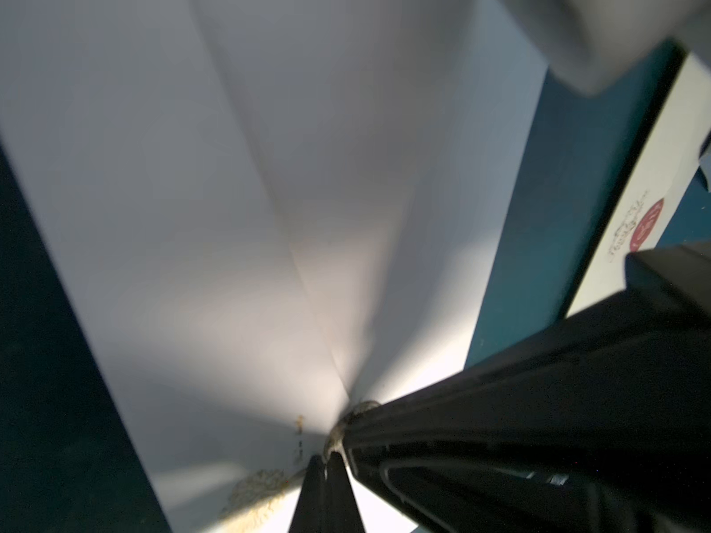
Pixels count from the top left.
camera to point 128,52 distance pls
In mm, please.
39 millimetres.
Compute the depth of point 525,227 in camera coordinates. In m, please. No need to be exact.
0.11 metres.
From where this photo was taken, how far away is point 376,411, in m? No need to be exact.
0.08 metres.
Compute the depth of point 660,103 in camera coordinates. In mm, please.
132 millimetres.
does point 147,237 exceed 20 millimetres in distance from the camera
Yep.
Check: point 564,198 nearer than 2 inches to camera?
Nope.
